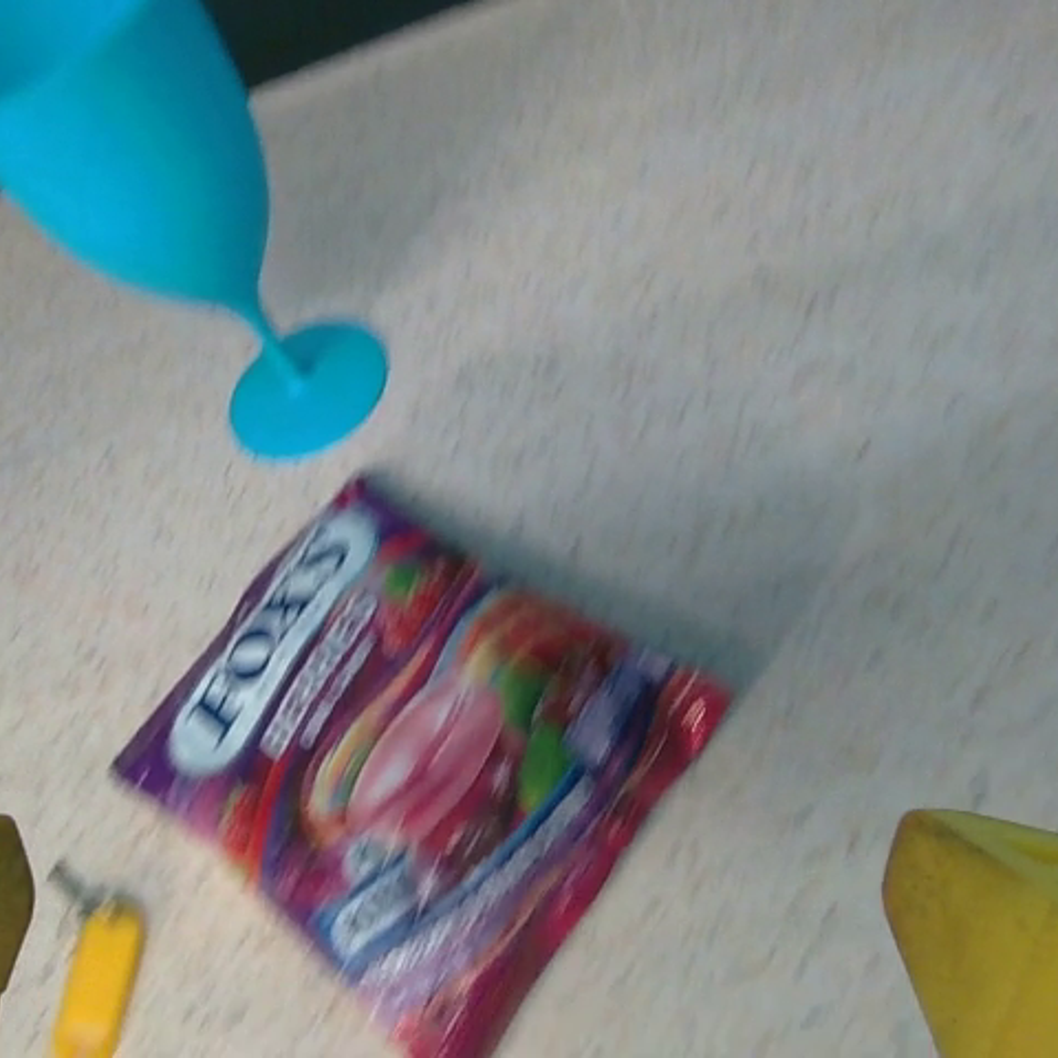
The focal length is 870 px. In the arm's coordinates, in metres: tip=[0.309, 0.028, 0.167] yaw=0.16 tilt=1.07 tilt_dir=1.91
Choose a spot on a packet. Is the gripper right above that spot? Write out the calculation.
Packet: at (428, 761)
Spot straight below the gripper: (657, 996)
Offset right in the picture ≈ -0.050 m
Offset up in the picture ≈ 0.057 m
Picture right, in the arm's axes = (cos(yaw), sin(yaw)) = (cos(0.16), sin(0.16)) = (0.987, 0.159)
Picture up, in the arm's axes = (-sin(yaw), cos(yaw)) = (-0.159, 0.987)
Move = offset right × picture right + offset up × picture up = -0.050 × (0.987, 0.159) + 0.057 × (-0.159, 0.987) = (-0.058, 0.048) m
New position = tip + move = (0.309, 0.028) + (-0.058, 0.048) = (0.251, 0.076) m
Distance to move = √((-0.058)² + 0.048²) = 0.075 m
Lined up (within 0.02 m)? 0.075 ≥ 0.02, so no
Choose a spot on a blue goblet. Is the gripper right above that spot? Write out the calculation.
Blue goblet: at (153, 155)
Spot straight below the gripper: (657, 996)
Offset right in the picture ≈ -0.090 m
Offset up in the picture ≈ 0.198 m
Picture right, in the arm's axes = (cos(yaw), sin(yaw)) = (cos(0.16), sin(0.16)) = (0.987, 0.159)
Picture up, in the arm's axes = (-sin(yaw), cos(yaw)) = (-0.159, 0.987)
Move = offset right × picture right + offset up × picture up = -0.090 × (0.987, 0.159) + 0.198 × (-0.159, 0.987) = (-0.120, 0.181) m
New position = tip + move = (0.309, 0.028) + (-0.120, 0.181) = (0.189, 0.209) m
Distance to move = √((-0.120)² + 0.181²) = 0.217 m
Lined up (within 0.02 m)? 0.217 ≥ 0.02, so no
